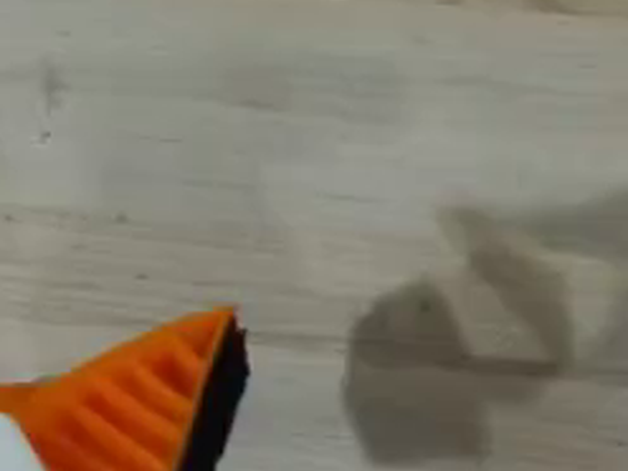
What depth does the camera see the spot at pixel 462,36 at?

approximately 35.2 centimetres

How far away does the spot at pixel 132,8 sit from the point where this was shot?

approximately 38.0 centimetres

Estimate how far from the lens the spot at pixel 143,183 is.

approximately 37.6 centimetres

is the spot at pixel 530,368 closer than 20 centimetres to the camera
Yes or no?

no

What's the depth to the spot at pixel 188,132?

approximately 37.3 centimetres

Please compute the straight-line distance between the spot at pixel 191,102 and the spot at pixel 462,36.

approximately 10.8 centimetres

